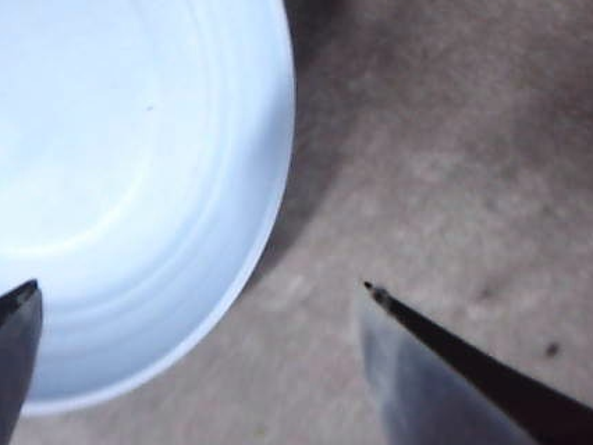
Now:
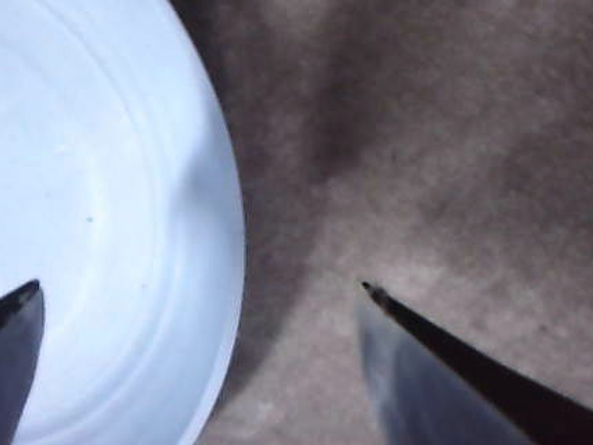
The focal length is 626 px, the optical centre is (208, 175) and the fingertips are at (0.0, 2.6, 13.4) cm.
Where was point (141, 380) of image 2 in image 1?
[185, 255]
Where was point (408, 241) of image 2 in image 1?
[432, 130]
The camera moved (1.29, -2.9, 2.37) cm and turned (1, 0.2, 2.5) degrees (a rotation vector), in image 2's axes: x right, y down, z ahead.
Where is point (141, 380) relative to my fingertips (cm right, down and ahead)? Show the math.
Match in image 1: (185, 255)
Lens distortion: small
With the camera's turn undone = (185, 255) rotated by (-1, -0.2, -2.5) degrees = (187, 267)
Parallax in y = 267 - 380 = -113 px
Pixels from centre = 267 - 175 = 92 px
Depth = (focal length × move down - pixels from centre × move ahead) / parallax = (626 × (-2.9) - 92 × 2.37) / (-113) = (-1815.4 - 218.04) / (-113) = -2033.44 / (-113) = 18.0 cm
Right of the camera = (x - centre x) × depth / focal length = (141 - 208) × 18.0 / 626 = -1.9 cm
Down from the camera = (y - centre y) × depth / focal length = (380 - 175) × 18.0 / 626 = 5.9 cm
From the fingertips = (right, down, depth) - fingertips = (-1.9, 5.9, 18.0) - (0.0, 2.6, 13.4) = (-1.9, 3.3, 4.6) cm
Would the fingertips close on that exact spot? no
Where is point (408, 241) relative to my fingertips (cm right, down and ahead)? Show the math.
Match in image 1: (432, 130)
Lens distortion: small
With the camera's turn undone = (432, 130) rotated by (-1, -0.2, -2.5) degrees = (427, 131)
Parallax in y = 131 - 241 = -110 px
Pixels from centre = 131 - 175 = -44 px
Depth = (focal length × move down - pixels from centre × move ahead) / parallax = (626 × (-2.9) - (-44) × 2.37) / (-110) = (-1815.4 - (-104.28)) / (-110) = -1711.12 / (-110) = 15.6 cm
Right of the camera = (x - centre x) × depth / focal length = (408 - 208) × 15.6 / 626 = 5.0 cm
Down from the camera = (y - centre y) × depth / focal length = (241 - 175) × 15.6 / 626 = 1.6 cm
From the fingertips = (right, down, depth) - fingertips = (5.0, 1.6, 15.6) - (0.0, 2.6, 13.4) = (5.0, -1.0, 2.2) cm
Would the fingertips close on that exact spot? no
